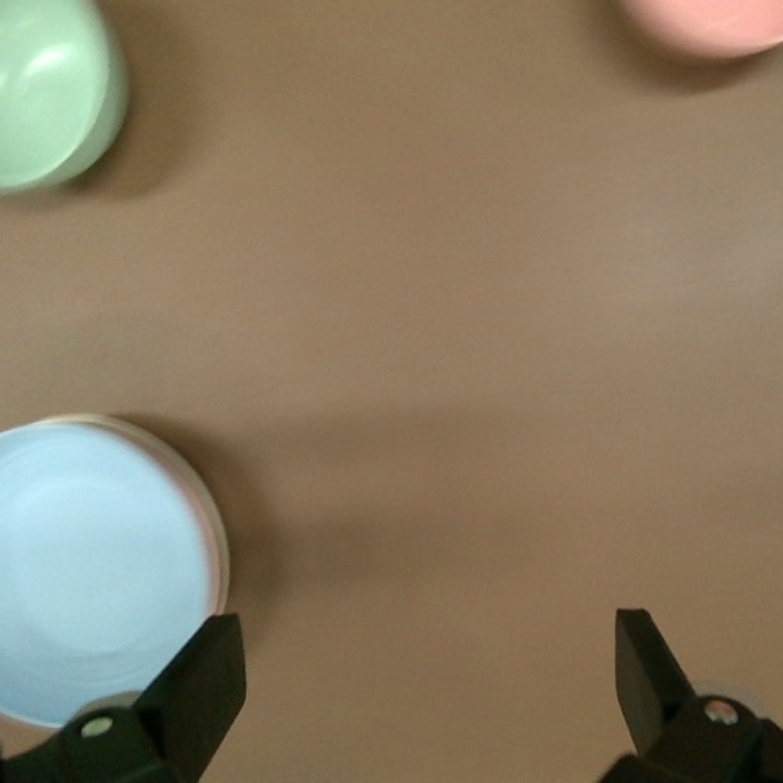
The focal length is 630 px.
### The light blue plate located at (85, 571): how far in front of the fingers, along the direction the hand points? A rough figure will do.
Approx. 25 cm.

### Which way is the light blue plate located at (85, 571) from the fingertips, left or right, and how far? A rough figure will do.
About 25 cm left.

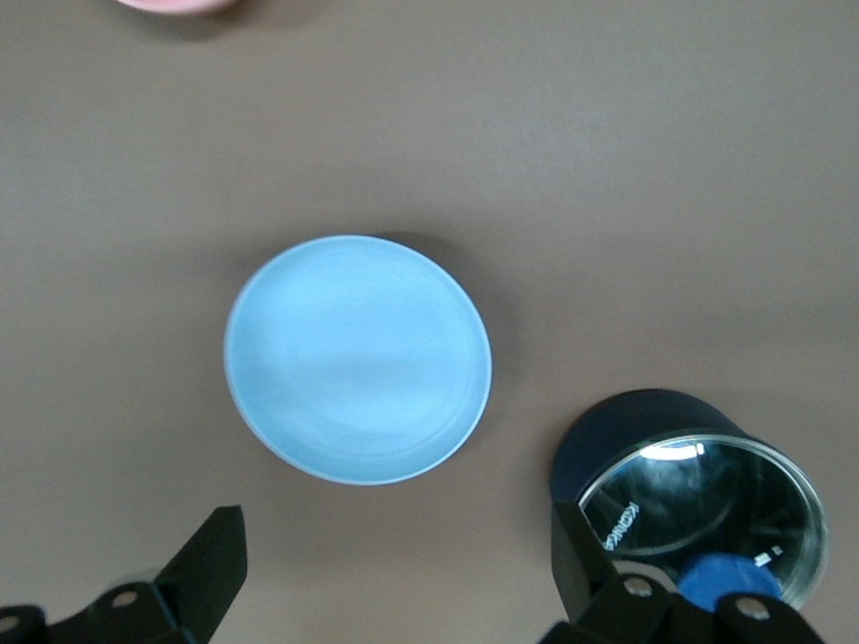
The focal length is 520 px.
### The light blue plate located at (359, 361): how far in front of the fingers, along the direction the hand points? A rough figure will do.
Approx. 25 cm.

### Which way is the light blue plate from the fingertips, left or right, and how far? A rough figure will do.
About 5 cm left.

